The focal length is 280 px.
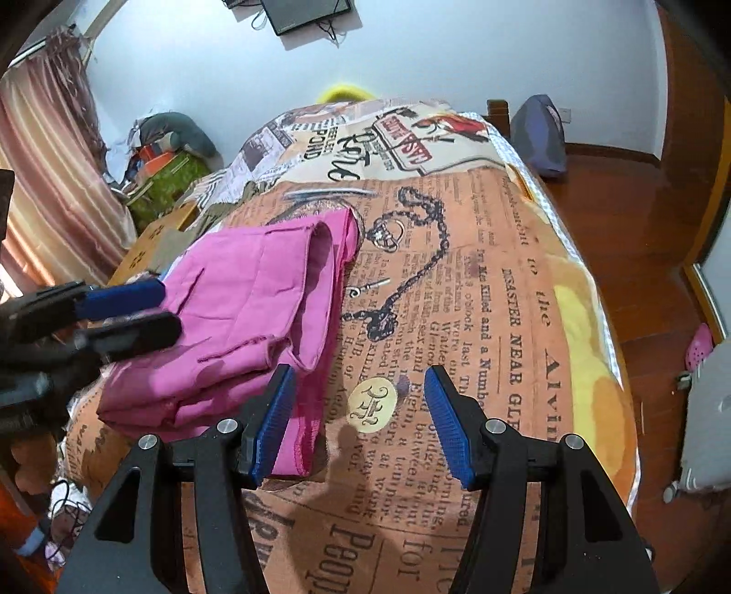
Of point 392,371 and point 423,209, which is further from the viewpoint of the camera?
point 423,209

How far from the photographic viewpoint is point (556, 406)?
14.6 cm

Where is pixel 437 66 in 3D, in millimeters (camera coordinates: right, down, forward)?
(402, -1182, 1001)

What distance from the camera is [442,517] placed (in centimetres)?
11.9

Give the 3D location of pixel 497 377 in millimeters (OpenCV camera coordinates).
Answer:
(95, 50, 170)

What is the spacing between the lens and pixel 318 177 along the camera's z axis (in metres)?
0.425

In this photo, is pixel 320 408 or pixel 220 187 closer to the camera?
pixel 320 408

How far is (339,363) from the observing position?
0.200 metres

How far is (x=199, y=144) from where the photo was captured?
1365 mm

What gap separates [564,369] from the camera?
0.159m

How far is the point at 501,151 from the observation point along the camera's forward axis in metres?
0.435

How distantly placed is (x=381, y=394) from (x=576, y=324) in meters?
0.181

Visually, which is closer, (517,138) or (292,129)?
(292,129)

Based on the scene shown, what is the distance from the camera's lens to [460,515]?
0.118 m

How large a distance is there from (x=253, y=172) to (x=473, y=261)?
628mm

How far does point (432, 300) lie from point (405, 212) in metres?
0.145

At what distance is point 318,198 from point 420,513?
14.01 inches
